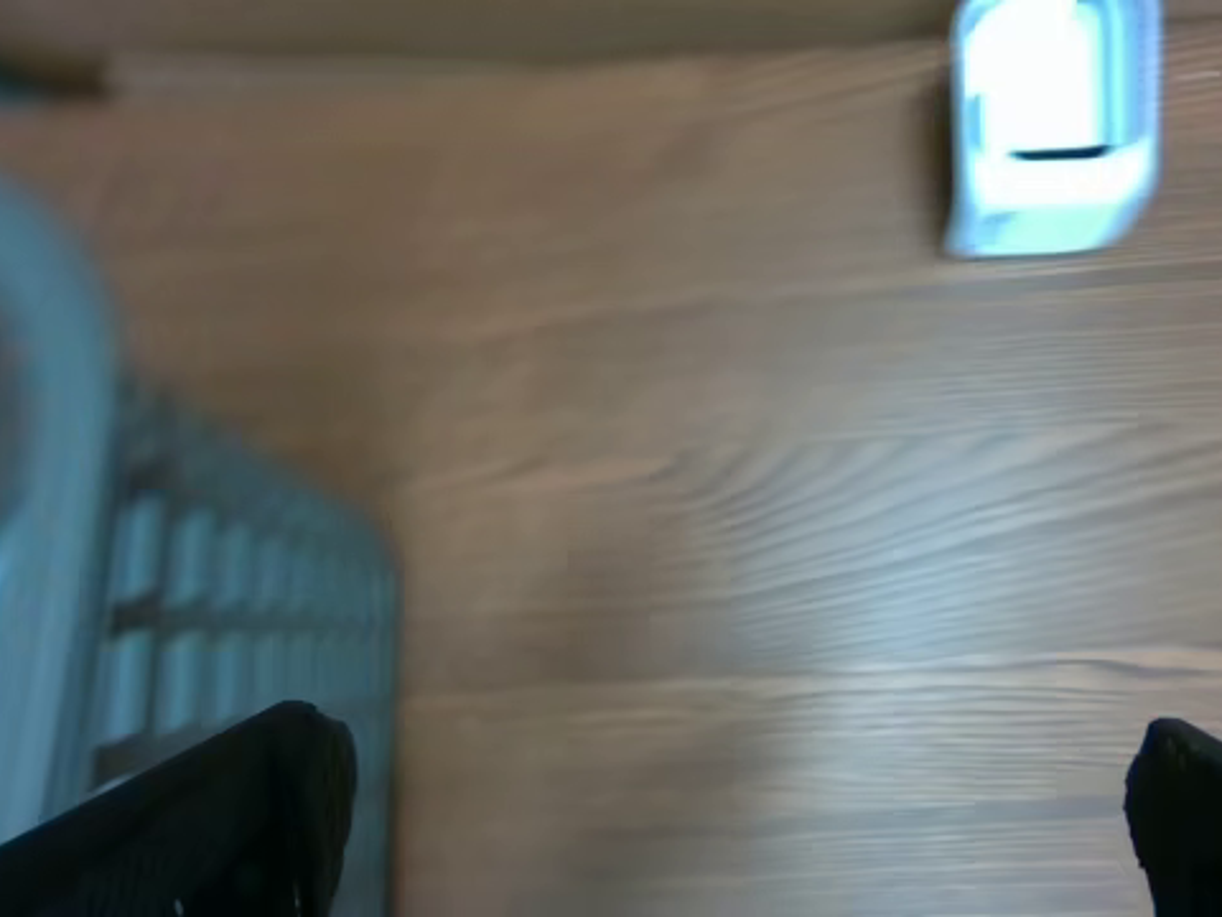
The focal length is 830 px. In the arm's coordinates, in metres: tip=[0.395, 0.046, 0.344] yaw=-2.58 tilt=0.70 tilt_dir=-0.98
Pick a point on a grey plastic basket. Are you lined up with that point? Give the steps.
Grey plastic basket: at (156, 594)
Where the gripper would land, going straight down: (746, 688)
Gap right in the picture ≈ -0.155 m
Gap up in the picture ≈ 0.028 m
Picture right, in the arm's axes = (cos(yaw), sin(yaw)) = (cos(-2.58), sin(-2.58)) = (-0.846, -0.533)
Picture up, in the arm's axes = (-sin(yaw), cos(yaw)) = (0.533, -0.846)
Move = gap right × picture right + gap up × picture up = -0.155 × (-0.846, -0.533) + 0.028 × (0.533, -0.846) = (0.146, 0.059) m
Target = tip + move = (0.395, 0.046) + (0.146, 0.059) = (0.541, 0.105) m
Length of the move = √(0.146² + 0.059²) = 0.157 m
Lined up (within 0.02 m)? 0.157 ≥ 0.02, so no
